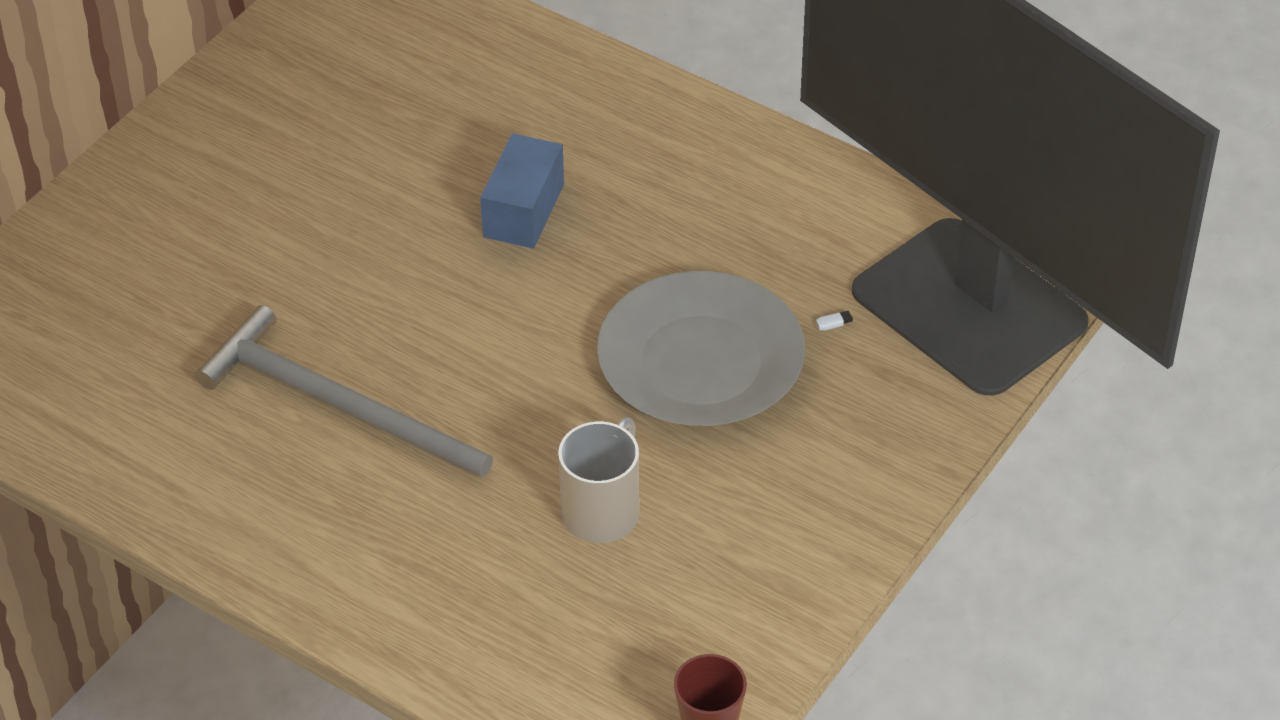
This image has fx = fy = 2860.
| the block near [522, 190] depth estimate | 10.3 feet |
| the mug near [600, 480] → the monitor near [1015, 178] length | 1.7 feet |
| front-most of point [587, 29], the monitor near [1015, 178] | The monitor near [1015, 178] |
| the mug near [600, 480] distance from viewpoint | 9.6 feet |
